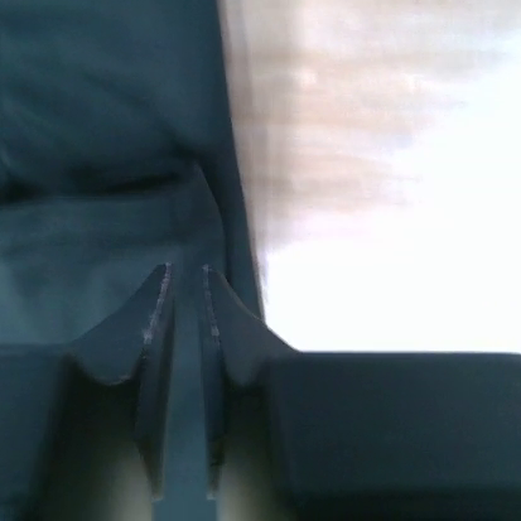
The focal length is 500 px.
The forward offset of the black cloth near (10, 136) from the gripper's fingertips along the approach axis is 65 mm.
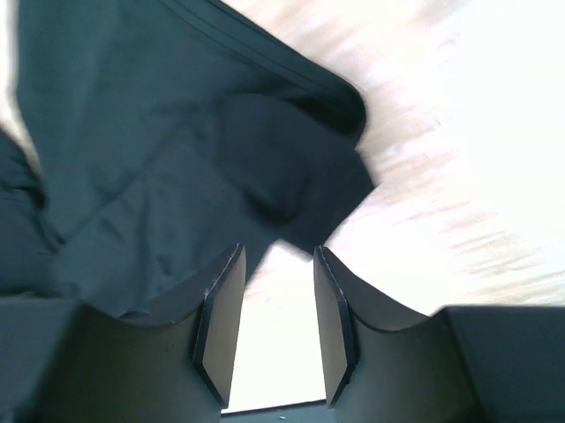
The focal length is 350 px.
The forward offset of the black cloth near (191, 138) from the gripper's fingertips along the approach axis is 120 mm.
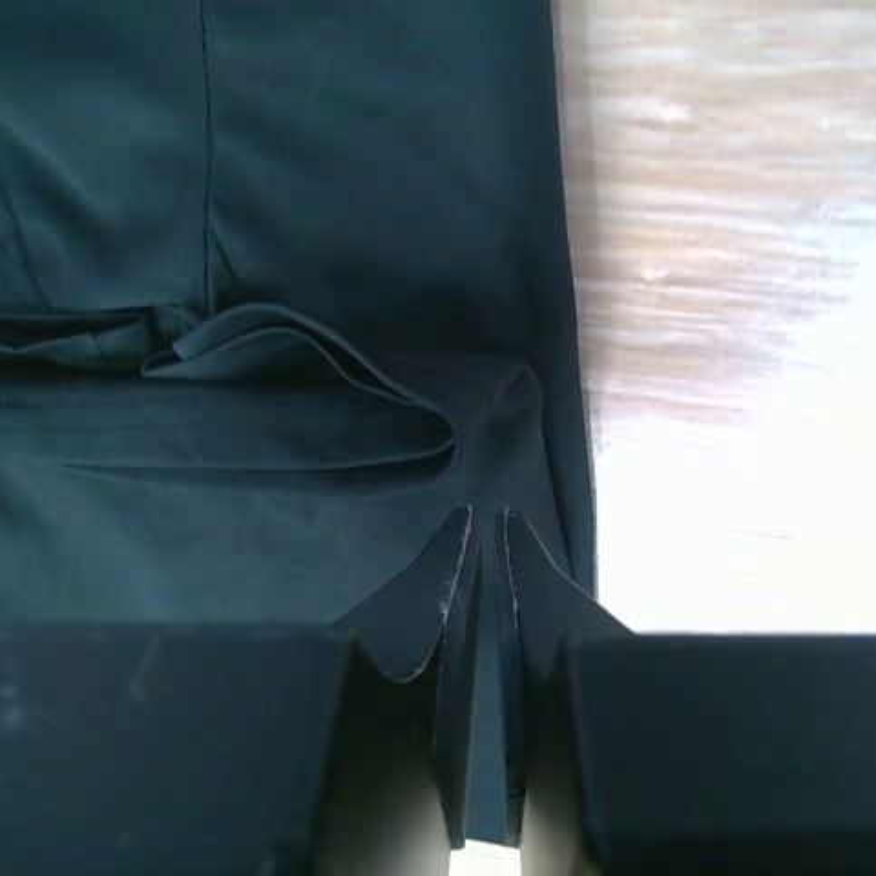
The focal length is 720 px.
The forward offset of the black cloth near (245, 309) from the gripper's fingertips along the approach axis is 55 mm.
